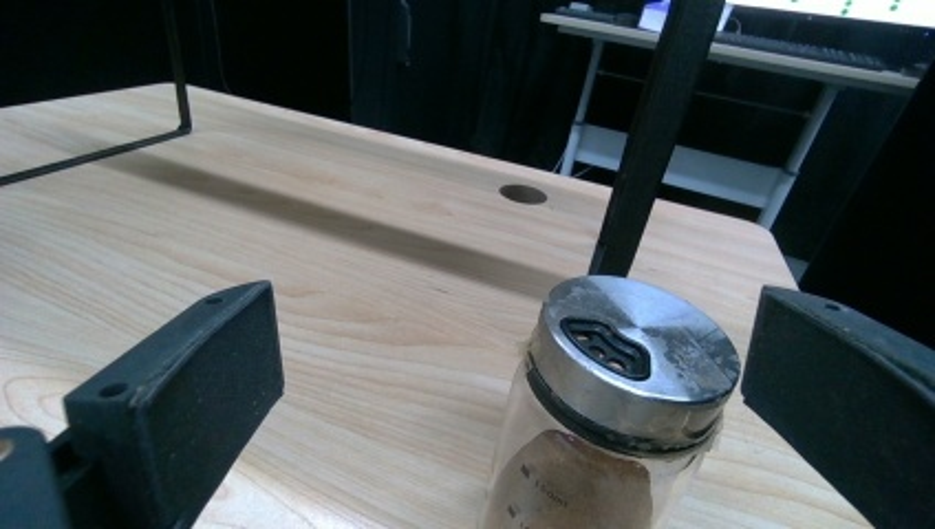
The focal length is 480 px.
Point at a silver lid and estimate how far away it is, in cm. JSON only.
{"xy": [633, 360], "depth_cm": 12.3}
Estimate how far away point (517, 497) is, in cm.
14.5
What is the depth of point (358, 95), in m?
1.527
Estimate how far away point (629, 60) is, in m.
1.719
